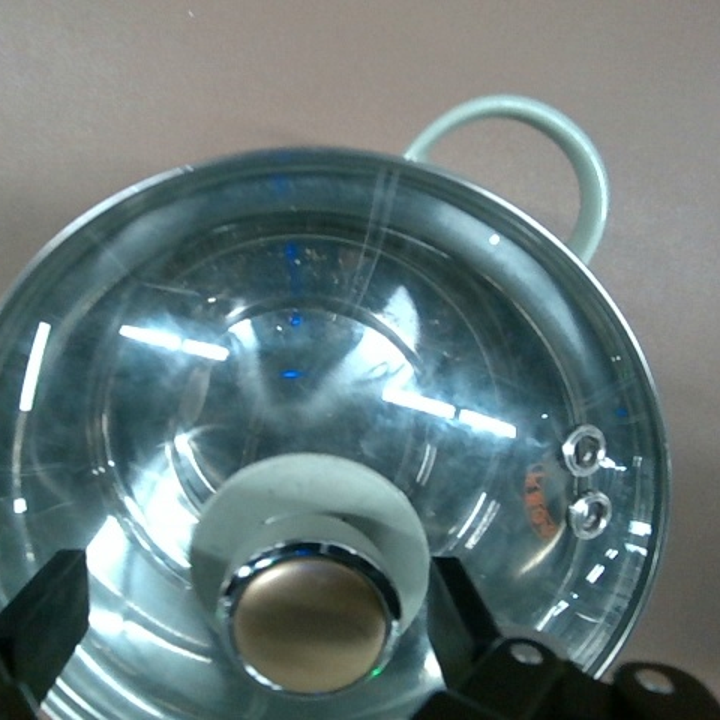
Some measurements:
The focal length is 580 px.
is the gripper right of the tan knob no
